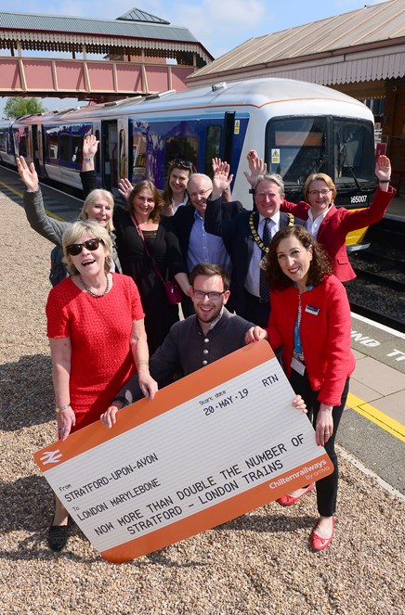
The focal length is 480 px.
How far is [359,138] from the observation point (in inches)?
344

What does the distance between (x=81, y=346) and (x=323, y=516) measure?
70.8 inches

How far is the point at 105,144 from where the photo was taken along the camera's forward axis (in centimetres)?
1334

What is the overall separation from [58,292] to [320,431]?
5.15 ft

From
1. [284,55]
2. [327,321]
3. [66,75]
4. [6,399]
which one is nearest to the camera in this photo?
[327,321]

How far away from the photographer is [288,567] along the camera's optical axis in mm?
2752

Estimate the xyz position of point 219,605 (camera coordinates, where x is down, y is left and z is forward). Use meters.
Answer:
(1.59, -0.09, 2.54)

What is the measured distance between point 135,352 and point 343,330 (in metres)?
1.18

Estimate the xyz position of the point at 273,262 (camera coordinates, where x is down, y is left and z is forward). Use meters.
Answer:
(-0.25, -0.40, 2.68)

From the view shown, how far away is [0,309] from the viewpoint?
6820 mm

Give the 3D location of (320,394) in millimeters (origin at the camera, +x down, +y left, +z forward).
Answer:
(468, -635, 2566)

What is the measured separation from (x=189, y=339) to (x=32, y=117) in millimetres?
23936

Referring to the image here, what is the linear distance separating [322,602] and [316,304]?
158cm

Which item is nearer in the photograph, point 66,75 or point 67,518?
point 67,518

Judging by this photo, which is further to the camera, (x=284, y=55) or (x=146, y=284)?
(x=284, y=55)

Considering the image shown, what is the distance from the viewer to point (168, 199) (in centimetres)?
437

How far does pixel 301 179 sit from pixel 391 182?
906cm

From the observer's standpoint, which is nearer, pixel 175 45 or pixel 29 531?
pixel 29 531

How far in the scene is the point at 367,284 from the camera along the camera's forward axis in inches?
363

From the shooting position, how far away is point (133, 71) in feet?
79.9

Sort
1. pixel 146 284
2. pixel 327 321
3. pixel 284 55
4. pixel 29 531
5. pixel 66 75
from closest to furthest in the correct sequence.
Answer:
pixel 327 321 < pixel 29 531 < pixel 146 284 < pixel 284 55 < pixel 66 75

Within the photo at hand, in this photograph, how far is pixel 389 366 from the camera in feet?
16.7

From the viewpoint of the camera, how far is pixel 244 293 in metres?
3.73
